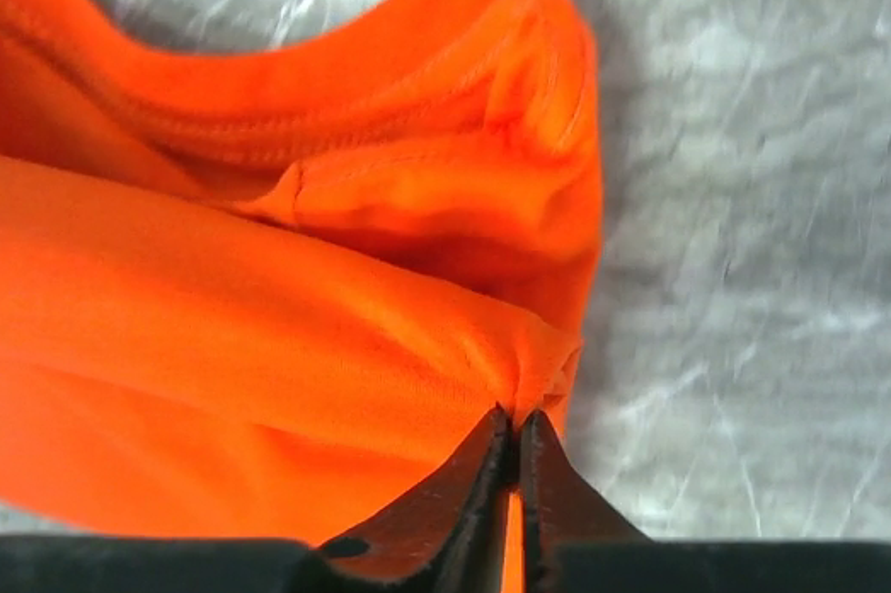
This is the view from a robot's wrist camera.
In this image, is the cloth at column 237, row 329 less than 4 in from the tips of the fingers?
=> yes
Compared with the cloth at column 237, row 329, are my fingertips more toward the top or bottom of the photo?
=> bottom
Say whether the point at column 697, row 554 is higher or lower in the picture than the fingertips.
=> lower
